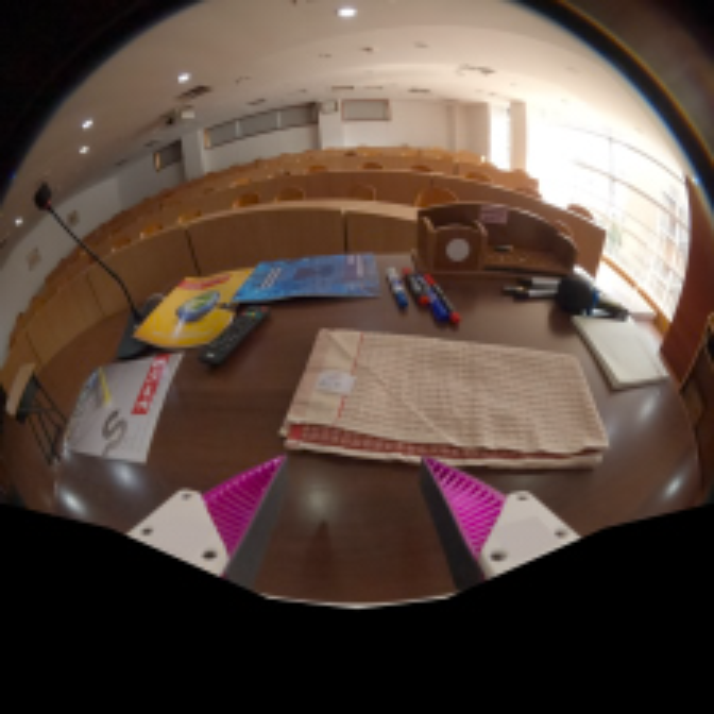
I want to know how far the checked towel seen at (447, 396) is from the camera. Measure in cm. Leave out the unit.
29.9
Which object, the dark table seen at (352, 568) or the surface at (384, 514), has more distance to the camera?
surface at (384, 514)
